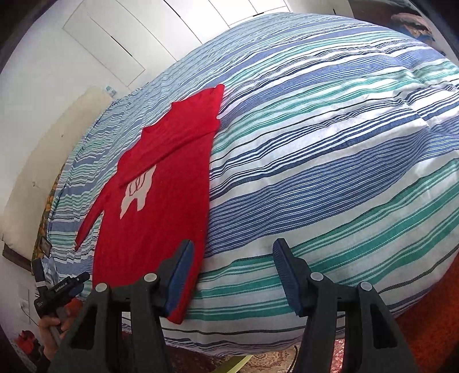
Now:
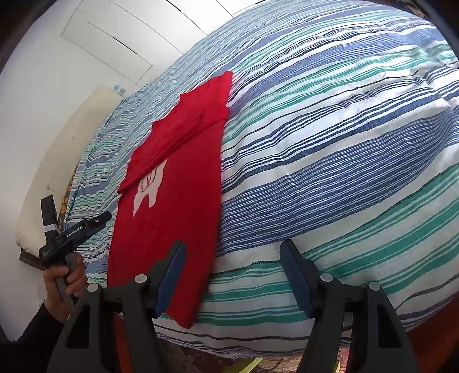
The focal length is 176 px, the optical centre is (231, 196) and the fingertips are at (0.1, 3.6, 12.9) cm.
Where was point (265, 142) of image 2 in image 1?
[251, 155]
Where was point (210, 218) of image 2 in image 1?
[198, 223]
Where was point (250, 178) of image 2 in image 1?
[236, 187]
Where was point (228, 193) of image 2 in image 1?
[216, 200]
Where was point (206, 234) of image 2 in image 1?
[195, 238]
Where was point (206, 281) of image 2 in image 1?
[195, 280]
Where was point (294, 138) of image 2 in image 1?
[278, 153]
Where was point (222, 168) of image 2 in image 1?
[210, 177]
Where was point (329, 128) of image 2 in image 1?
[310, 145]
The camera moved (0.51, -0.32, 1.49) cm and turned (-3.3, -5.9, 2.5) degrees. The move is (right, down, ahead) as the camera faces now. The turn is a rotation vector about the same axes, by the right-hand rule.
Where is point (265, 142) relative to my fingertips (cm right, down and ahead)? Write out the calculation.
Match in image 1: (251, 155)
Lens distortion: small
With the camera's turn undone = (251, 155) rotated by (3.3, 5.9, -2.5) degrees = (268, 142)
Parallax in x = 268 − 265 = 3 px, too small to triangulate
Depth by eye ≈ 15.1 cm
Right of the camera ≈ 3.0 cm
Down from the camera ≈ -4.8 cm
From the fingertips = (right, down, depth) − fingertips = (3.0, -4.8, 15.1) − (0.1, 3.6, 12.9) = (2.9, -8.4, 2.2) cm
Would the fingertips close on that exact spot? no
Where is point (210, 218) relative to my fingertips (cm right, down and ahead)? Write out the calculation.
Match in image 1: (198, 223)
Lens distortion: small
With the camera's turn undone = (198, 223) rotated by (3.3, 5.9, -2.5) degrees = (218, 213)
Parallax in x = 218 − 210 = 8 px, too small to triangulate
Depth by eye ≈ 15.9 cm
Right of the camera = (x − centre x) × depth ÷ focal length = (210 − 231) × 15.9 ÷ 176 = -1.9 cm
Down from the camera = (y − centre y) × depth ÷ focal length = (218 − 196) × 15.9 ÷ 176 = 2.0 cm
From the fingertips = (right, down, depth) − fingertips = (-1.9, 2.0, 15.9) − (0.1, 3.6, 12.9) = (-2.0, -1.6, 3.0) cm
Would the fingertips close on that exact spot? no
